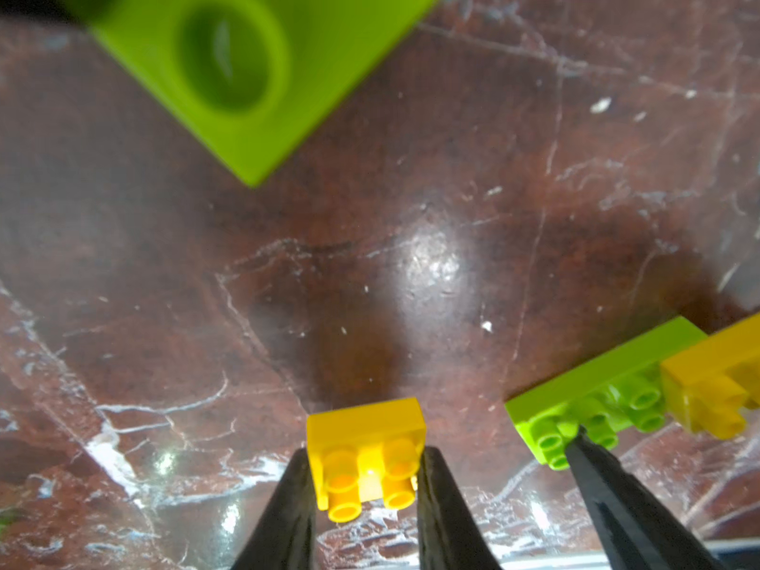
Tell me the distance from the viewpoint to the yellow brick at pixel x=365, y=442.
[1] 8 centimeters [2] 4 centimeters [3] 2 centimeters
1
